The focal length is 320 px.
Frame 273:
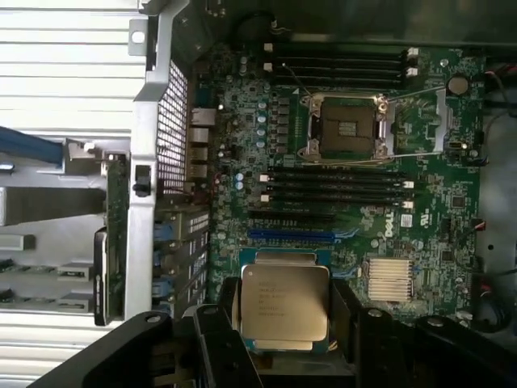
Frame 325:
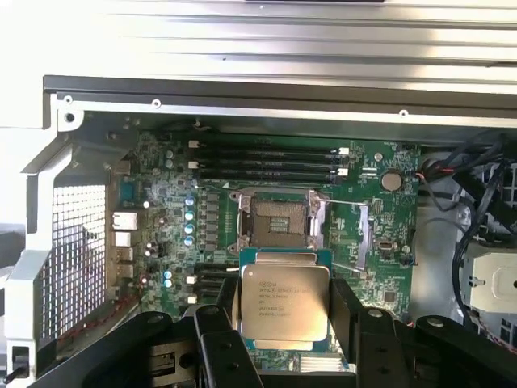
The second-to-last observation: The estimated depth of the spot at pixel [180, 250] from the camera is 9.8 inches.
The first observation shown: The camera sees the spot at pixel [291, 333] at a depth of 5.2 inches.
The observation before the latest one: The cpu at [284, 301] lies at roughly 5.2 inches from the camera.
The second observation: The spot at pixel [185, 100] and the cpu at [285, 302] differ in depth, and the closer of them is the cpu at [285, 302].
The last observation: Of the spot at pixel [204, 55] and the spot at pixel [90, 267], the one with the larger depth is the spot at pixel [90, 267].
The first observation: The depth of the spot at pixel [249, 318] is 5.3 inches.
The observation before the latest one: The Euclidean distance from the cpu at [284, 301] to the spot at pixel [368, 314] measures 1.6 inches.
